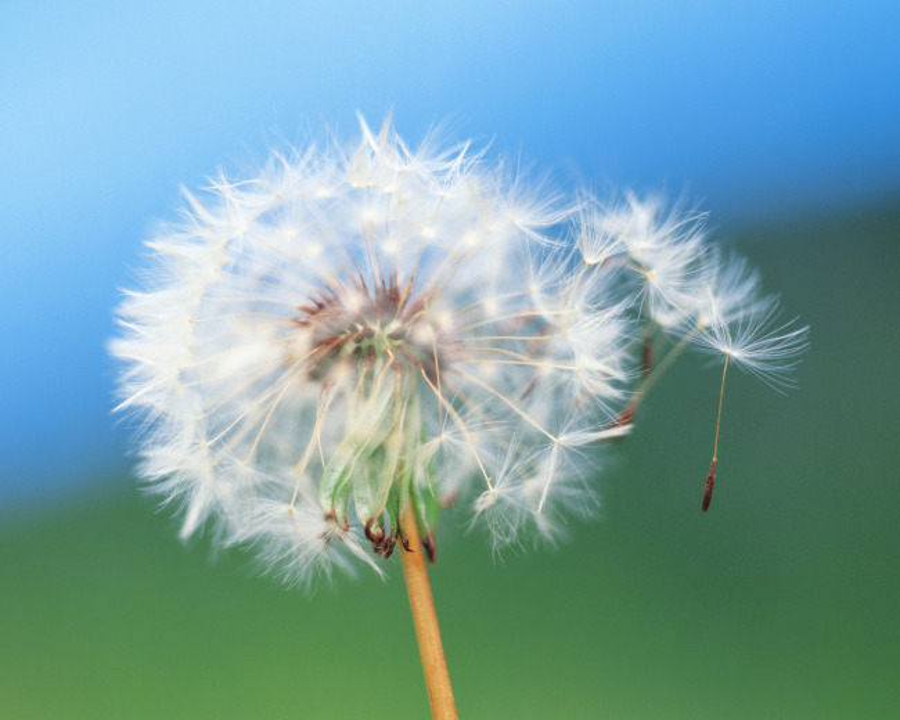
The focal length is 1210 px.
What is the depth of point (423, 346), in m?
0.100
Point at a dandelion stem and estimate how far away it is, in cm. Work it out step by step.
Pixel: (425, 621)
Edge pixels: (409, 504), (445, 717)
Size in the image = sqrt((445 - 409)^2 + (717 - 504)^2) = 216 px
True size ≈ 1.8 cm
Depth = focal length * true size / size in the image = 1210 * 1.8 / 216 = 10.1 cm
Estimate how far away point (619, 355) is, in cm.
10.2
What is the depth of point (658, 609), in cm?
14.1
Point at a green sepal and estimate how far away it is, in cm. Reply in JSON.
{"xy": [425, 510], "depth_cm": 9.8}
